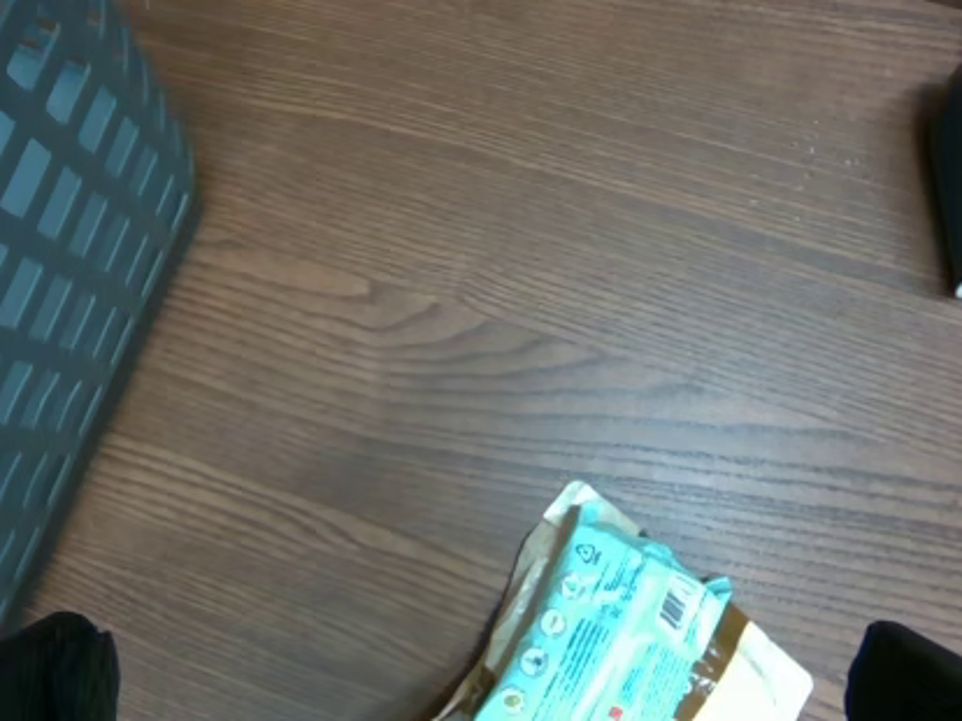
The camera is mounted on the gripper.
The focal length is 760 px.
The fingertips would draw even with the teal packet at (575, 715) after a forward move of 16 centimetres.
Depth aside, aligning with the teal packet at (575, 715) needs a move of 5 centimetres right and 20 centimetres down.
Depth aside, aligning with the snack packet at (633, 694) needs a move of 7 centimetres right and 19 centimetres down.
Seen from the camera, the snack packet at (633, 694) lies at a depth of 33 centimetres.
